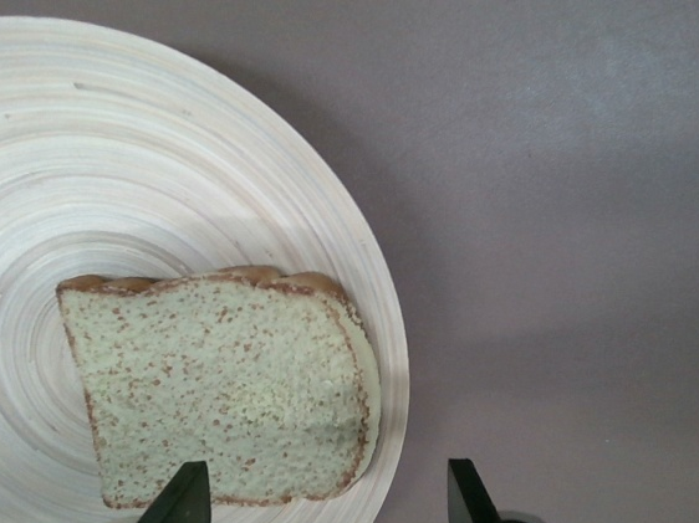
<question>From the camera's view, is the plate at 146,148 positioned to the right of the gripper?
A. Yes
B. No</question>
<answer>B</answer>
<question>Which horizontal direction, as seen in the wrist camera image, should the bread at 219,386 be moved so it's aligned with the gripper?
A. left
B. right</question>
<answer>B</answer>
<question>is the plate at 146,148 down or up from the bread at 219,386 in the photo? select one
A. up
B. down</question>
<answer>A</answer>
